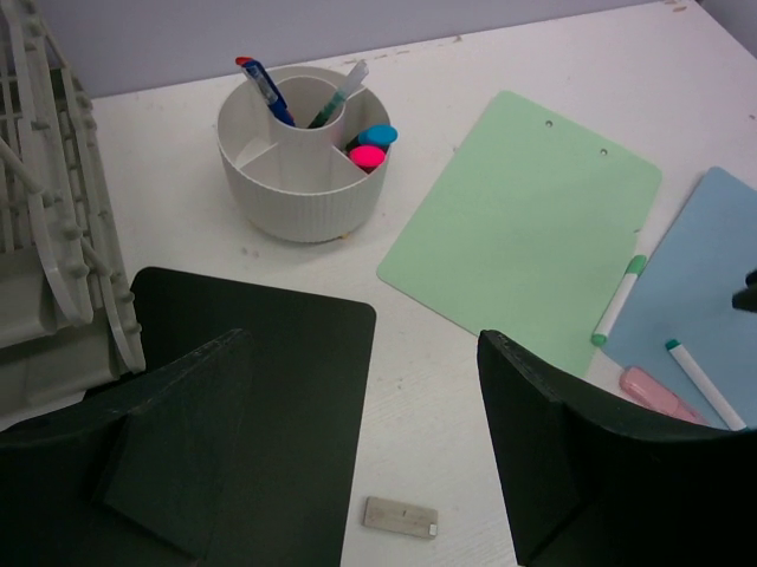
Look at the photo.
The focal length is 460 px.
**Should the hand be moved left or right to match up with the black clipboard at [284, 389]?**
Confirmed: left.

**How far to go forward till I'm level with the black clipboard at [284, 389]?**
Approx. 9.4cm.

